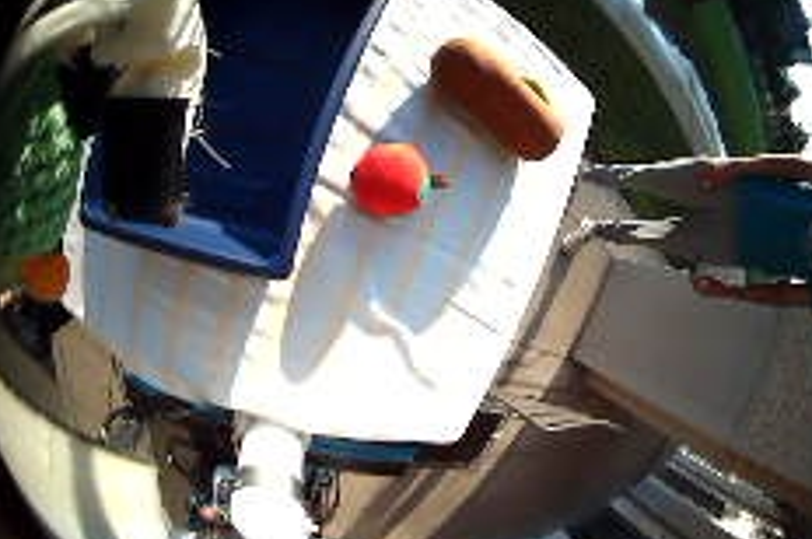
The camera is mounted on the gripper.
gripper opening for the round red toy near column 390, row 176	0.084m
